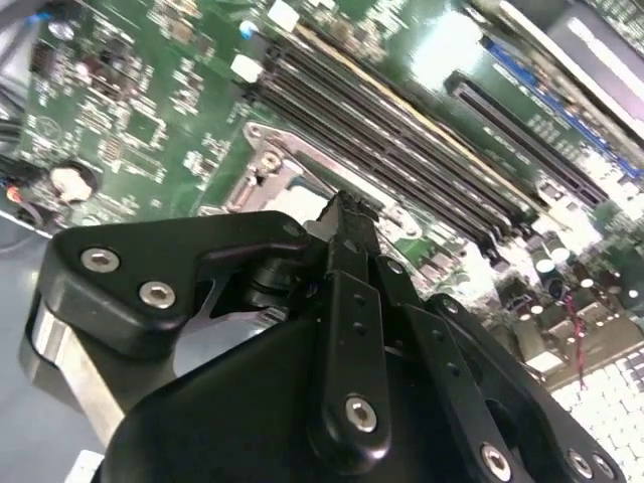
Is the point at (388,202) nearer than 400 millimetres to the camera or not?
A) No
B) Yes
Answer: B
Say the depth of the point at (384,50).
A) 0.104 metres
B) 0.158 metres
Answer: B
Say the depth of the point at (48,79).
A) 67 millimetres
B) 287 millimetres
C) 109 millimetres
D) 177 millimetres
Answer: D
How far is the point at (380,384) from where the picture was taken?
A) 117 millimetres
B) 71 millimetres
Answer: B
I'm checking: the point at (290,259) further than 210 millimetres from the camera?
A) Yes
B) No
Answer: B
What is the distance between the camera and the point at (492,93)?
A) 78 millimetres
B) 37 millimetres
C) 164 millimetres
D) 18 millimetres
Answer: C
